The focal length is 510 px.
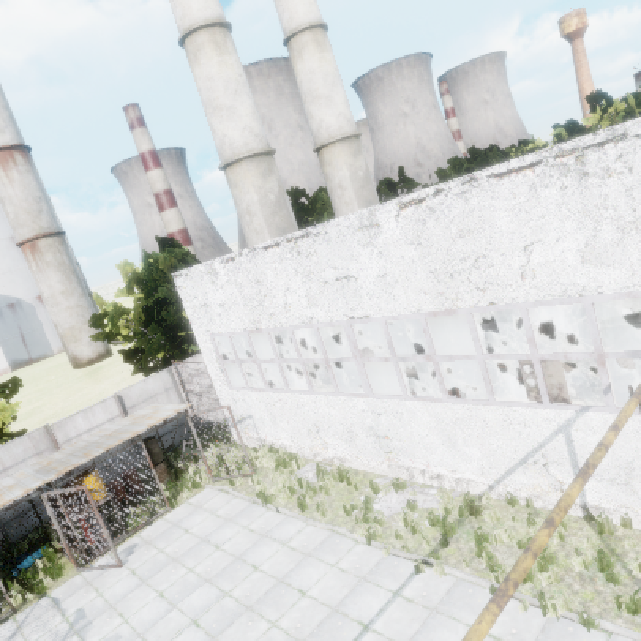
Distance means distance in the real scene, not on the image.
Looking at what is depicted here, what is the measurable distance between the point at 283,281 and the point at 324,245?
7.91 ft

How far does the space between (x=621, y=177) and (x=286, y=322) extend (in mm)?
10432

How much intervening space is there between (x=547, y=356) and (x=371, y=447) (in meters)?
6.84

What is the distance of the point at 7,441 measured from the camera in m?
20.7

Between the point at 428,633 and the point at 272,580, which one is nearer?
the point at 428,633

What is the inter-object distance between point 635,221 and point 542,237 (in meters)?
1.59

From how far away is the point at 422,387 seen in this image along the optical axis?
20299 mm

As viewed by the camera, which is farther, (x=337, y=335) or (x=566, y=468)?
(x=337, y=335)

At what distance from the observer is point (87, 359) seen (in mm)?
64280

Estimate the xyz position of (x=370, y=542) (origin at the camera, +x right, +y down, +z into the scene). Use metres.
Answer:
(1.26, 5.65, 12.75)

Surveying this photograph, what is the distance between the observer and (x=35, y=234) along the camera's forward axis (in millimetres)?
61332

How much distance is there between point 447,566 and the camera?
437 inches

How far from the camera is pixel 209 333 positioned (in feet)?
67.7

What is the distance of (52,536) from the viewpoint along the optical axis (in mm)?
19126

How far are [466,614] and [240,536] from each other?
24.4 ft

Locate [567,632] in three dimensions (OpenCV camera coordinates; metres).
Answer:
(4.35, 5.51, 8.89)

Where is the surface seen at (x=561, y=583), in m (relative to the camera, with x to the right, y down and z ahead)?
(4.73, 5.18, 9.93)

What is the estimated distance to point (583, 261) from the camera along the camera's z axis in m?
9.57

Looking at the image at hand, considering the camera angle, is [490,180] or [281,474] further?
[281,474]

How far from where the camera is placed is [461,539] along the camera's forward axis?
12.0 m

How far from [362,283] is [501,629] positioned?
8.32 metres

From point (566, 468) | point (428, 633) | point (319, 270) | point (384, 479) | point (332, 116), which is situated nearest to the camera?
point (428, 633)

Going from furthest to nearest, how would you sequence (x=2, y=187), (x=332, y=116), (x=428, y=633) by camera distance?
1. (x=2, y=187)
2. (x=332, y=116)
3. (x=428, y=633)
